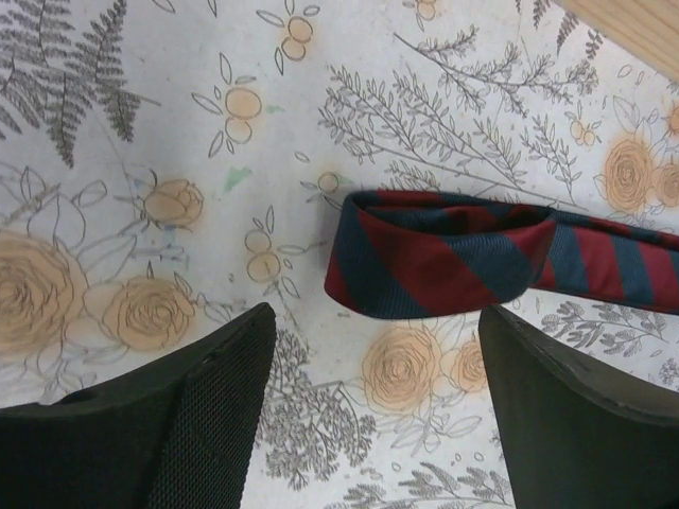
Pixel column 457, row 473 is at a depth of 22.1 cm.
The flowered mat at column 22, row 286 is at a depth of 15.3 cm.
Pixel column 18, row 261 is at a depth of 15.3 cm.
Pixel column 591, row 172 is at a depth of 23.6 cm.
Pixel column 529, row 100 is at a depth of 21.8 cm.
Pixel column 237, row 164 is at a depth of 17.3 cm.
